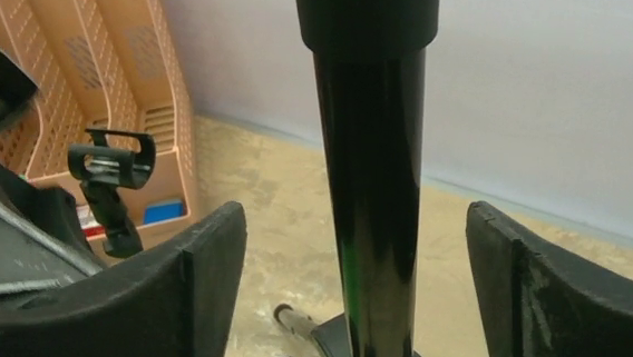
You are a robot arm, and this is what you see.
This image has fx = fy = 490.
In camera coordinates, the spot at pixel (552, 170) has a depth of 52.7 centimetres.
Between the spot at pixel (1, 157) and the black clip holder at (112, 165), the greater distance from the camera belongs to the spot at pixel (1, 157).
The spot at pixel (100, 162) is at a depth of 35.1 centimetres.
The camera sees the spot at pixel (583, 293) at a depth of 7.5 centimetres.
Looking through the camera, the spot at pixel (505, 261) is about 10.9 centimetres away.
